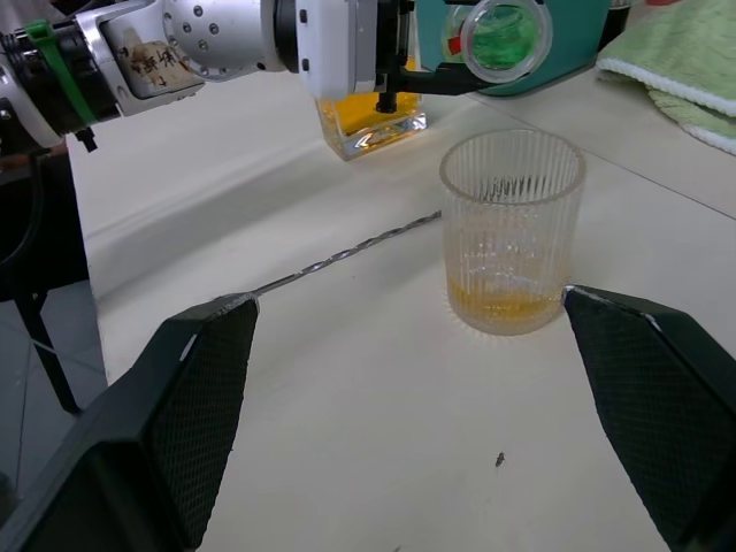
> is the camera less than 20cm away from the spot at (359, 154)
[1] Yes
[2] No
2
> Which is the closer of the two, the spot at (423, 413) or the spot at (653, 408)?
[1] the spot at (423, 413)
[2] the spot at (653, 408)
2
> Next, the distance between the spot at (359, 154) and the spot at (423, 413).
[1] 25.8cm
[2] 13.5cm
1
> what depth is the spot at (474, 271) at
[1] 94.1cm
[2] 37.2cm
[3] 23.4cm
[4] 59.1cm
3
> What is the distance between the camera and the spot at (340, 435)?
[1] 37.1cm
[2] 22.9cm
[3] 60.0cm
2
